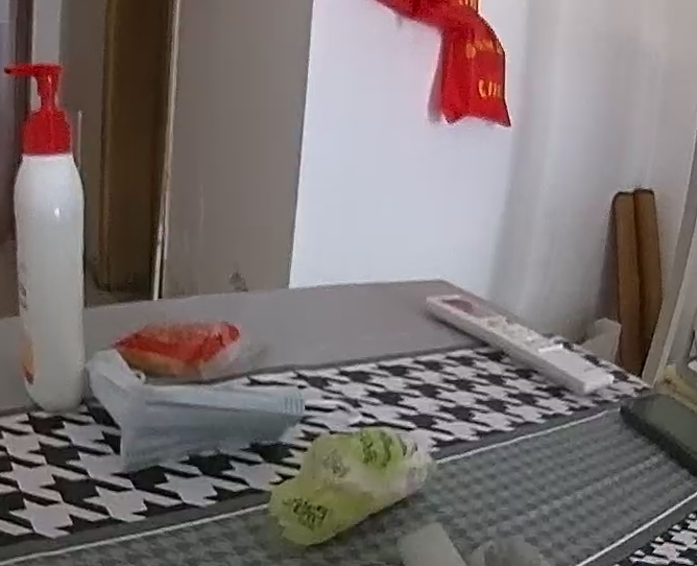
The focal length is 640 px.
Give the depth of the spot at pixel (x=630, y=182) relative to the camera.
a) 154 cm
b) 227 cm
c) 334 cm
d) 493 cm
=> b
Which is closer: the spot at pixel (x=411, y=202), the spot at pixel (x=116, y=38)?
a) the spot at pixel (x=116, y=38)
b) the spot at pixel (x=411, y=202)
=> b
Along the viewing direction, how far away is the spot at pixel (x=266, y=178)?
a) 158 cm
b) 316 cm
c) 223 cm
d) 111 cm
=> a
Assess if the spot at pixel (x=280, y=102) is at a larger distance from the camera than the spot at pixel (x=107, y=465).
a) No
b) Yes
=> b
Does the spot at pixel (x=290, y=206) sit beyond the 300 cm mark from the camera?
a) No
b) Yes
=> a
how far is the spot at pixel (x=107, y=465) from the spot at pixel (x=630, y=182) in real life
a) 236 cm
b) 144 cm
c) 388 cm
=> a
